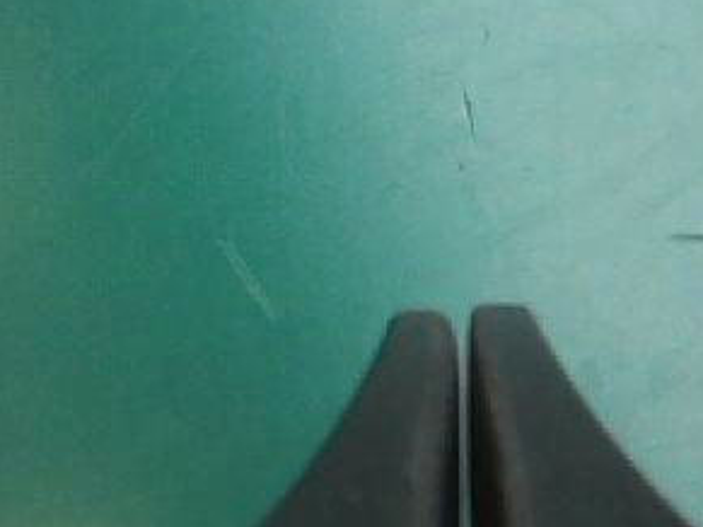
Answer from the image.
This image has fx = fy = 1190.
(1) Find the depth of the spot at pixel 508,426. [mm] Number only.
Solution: 94
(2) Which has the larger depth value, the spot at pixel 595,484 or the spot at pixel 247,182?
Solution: spot at pixel 247,182
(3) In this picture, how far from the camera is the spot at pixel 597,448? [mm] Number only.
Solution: 90
